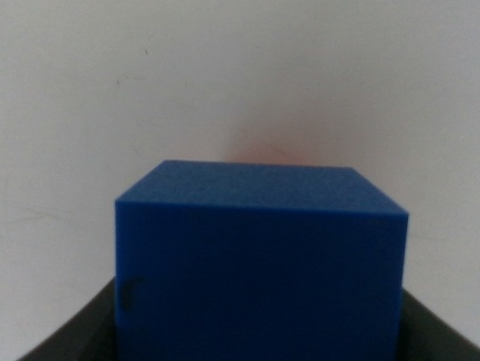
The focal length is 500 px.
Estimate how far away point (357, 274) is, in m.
0.10
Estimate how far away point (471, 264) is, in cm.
22.8
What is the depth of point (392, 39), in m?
0.23
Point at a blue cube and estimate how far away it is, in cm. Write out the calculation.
Location: (258, 269)
Edge pixels: (116, 269), (403, 269)
Size in the image = 403 − 116 = 287 px
Physical size ≈ 5.4 cm
Distance from the camera = focal length × physical size ÷ size in the image = 500 × 5.4 ÷ 287 = 9.4 cm
